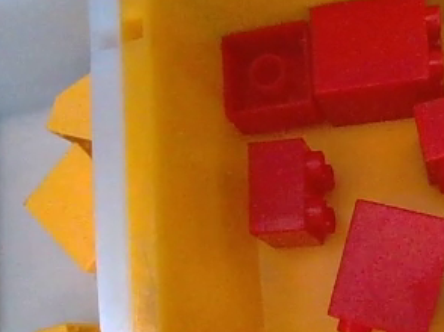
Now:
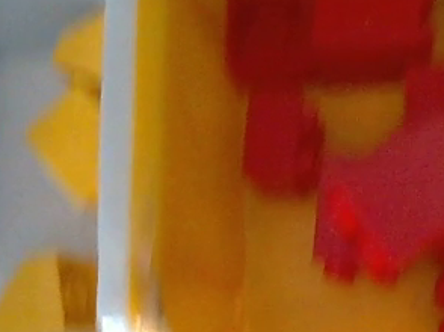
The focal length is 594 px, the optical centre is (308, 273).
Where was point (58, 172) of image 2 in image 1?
[62, 241]
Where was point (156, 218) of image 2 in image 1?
[158, 299]
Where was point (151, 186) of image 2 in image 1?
[150, 265]
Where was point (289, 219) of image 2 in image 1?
[307, 266]
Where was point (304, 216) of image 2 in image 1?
[321, 265]
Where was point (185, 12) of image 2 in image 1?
[174, 71]
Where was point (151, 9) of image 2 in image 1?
[137, 74]
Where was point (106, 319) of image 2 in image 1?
out of view
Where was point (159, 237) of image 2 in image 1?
[162, 320]
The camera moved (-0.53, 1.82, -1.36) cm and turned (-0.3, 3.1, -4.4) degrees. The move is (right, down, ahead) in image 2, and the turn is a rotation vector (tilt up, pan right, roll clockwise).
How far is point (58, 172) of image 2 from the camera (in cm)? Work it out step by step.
In image 1: (62, 241)
Lens distortion: small
Corrected for the turn = (62, 241) rotated by (0.3, -3.1, 4.4) degrees = (27, 217)
Disparity in y = 217 - 172 = 45 px
Pixels from centre = 217 - 273 = -56 px
Depth = (focal length * move down - pixels from centre * move ahead) / disparity = (594 * 1.82 - (-56) * (-1.36)) / 45 = (1081.08 - 76.16) / 45 = 1004.92 / 45 = 22.3 cm
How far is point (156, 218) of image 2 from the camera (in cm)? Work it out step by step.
In image 1: (158, 299)
Lens distortion: small
Corrected for the turn = (158, 299) rotated by (0.3, -3.1, 4.4) degrees = (122, 283)
Disparity in y = 283 - 218 = 65 px
Pixels from centre = 283 - 273 = 10 px
Depth = (focal length * move down - pixels from centre * move ahead) / disparity = (594 * 1.82 - 10 * (-1.36)) / 65 = (1081.08 - (-13.6)) / 65 = 1094.68 / 65 = 16.8 cm
